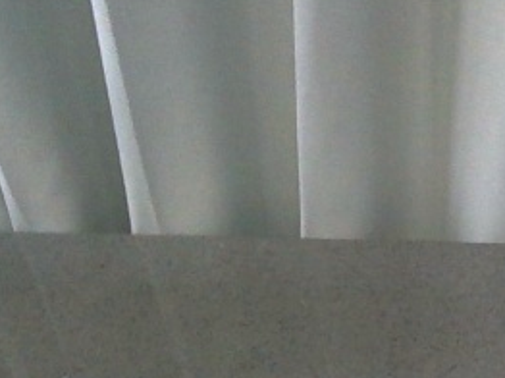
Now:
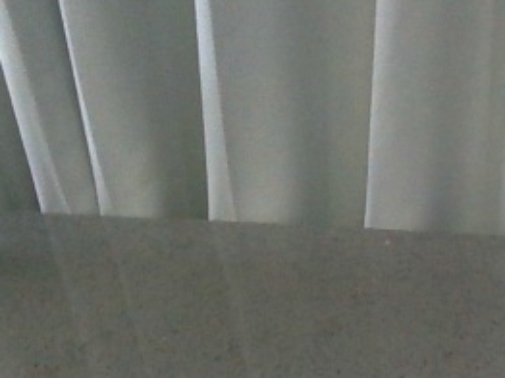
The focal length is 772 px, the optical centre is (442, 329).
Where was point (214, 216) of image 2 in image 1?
[137, 229]
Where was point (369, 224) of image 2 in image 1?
[304, 233]
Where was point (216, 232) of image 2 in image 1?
[138, 247]
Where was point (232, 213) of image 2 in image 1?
[155, 224]
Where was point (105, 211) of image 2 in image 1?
[17, 226]
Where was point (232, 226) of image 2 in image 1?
[155, 240]
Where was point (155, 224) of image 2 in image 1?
[72, 241]
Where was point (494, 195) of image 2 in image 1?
[440, 198]
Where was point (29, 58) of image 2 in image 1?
out of view
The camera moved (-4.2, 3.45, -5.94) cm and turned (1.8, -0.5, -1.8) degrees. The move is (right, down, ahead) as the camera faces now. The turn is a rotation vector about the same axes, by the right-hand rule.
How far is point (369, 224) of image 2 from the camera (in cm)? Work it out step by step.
Same point in image 1: (304, 233)
Lens distortion: small
With the camera's turn undone = (304, 233) rotated by (-1.8, 0.5, 1.8) degrees = (314, 254)
Disparity in x = 314 - 369 = -55 px
Pixels from centre = 314 - 442 = -128 px
Depth = (focal length · move right - pixels from centre · move ahead) / disparity = (772 · (-4.2) - (-128) · (-5.94)) / (-55) = (-3242.4 - 760.32) / (-55) = -4002.72 / (-55) = 72.8 cm
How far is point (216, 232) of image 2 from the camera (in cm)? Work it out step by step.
Same point in image 1: (138, 247)
Lens distortion: small
With the camera's turn undone = (138, 247) rotated by (-1.8, 0.5, 1.8) degrees = (149, 262)
Disparity in x = 149 - 216 = -67 px
Pixels from centre = 149 - 442 = -293 px
Depth = (focal length · move right - pixels from centre · move ahead) / disparity = (772 · (-4.2) - (-293) · (-5.94)) / (-67) = (-3242.4 - 1740.42) / (-67) = -4982.82 / (-67) = 74.4 cm
